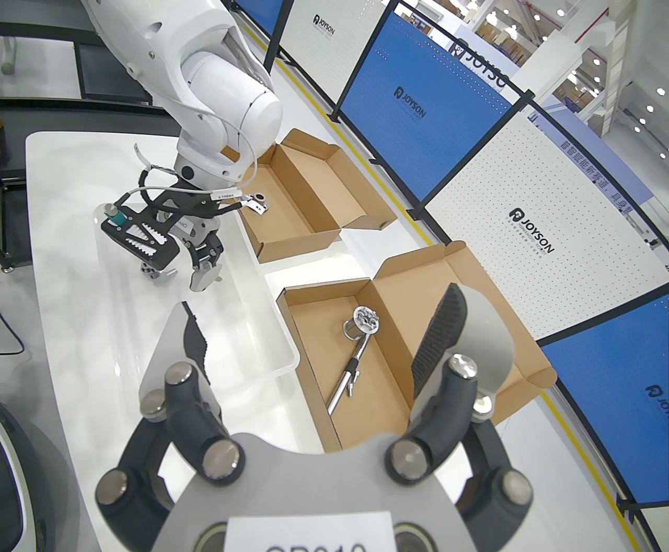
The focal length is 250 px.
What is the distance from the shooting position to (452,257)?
0.569 metres

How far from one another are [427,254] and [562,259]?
5.658 feet

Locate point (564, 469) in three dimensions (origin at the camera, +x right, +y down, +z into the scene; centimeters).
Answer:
(149.1, 120.8, 141.3)

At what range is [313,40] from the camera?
2.545 metres

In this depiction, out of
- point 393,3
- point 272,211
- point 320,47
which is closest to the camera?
point 272,211

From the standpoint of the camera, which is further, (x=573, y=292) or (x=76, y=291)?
(x=573, y=292)

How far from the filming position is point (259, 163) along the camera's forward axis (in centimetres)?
66.0

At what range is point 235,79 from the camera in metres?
0.237

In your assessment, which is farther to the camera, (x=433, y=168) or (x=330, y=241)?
(x=433, y=168)

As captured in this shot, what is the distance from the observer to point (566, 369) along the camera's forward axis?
1.712 metres

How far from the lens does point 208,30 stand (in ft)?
0.695

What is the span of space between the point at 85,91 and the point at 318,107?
2.006 m

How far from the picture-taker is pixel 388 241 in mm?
1767

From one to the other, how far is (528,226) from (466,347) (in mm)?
2156

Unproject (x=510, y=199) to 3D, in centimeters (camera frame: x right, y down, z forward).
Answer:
(133.4, -54.1, 174.3)

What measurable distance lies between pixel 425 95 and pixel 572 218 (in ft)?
4.750

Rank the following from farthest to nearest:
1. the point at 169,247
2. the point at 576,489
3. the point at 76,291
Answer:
the point at 576,489
the point at 76,291
the point at 169,247

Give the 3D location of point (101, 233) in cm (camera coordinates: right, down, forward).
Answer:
(-35.1, -6.5, 38.2)

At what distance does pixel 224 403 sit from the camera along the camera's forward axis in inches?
13.58

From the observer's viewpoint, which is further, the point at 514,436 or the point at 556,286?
the point at 556,286

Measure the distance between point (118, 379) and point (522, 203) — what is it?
224.5cm

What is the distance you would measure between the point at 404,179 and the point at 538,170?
100.0cm

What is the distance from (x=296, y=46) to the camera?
8.867 ft
